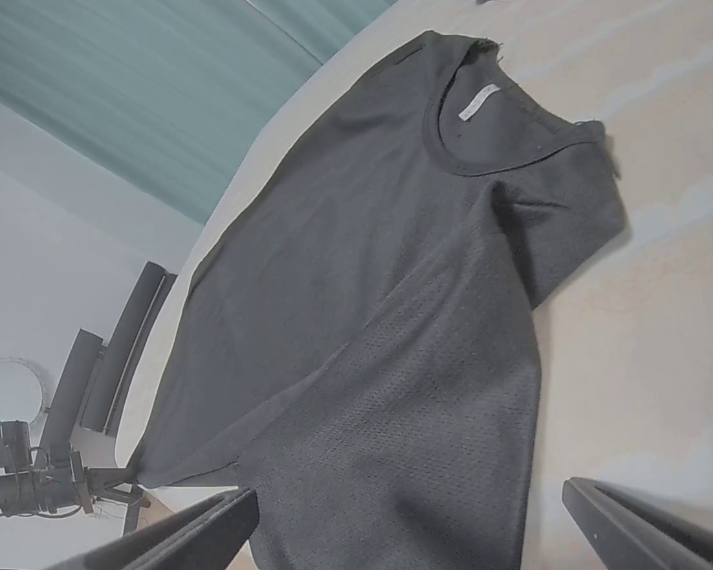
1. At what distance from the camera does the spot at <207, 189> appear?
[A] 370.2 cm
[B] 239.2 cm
[B] 239.2 cm
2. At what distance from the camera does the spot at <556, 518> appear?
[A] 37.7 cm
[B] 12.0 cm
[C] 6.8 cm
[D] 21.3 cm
[C] 6.8 cm
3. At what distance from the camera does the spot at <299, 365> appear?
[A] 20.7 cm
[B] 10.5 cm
[A] 20.7 cm
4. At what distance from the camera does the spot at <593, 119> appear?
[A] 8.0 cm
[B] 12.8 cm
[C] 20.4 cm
[B] 12.8 cm
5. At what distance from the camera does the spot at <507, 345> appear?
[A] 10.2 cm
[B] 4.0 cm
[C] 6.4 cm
[A] 10.2 cm
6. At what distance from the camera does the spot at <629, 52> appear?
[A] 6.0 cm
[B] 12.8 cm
[B] 12.8 cm
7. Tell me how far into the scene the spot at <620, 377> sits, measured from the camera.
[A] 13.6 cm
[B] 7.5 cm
[B] 7.5 cm
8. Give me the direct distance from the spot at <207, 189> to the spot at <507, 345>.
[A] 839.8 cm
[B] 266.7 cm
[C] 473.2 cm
[B] 266.7 cm
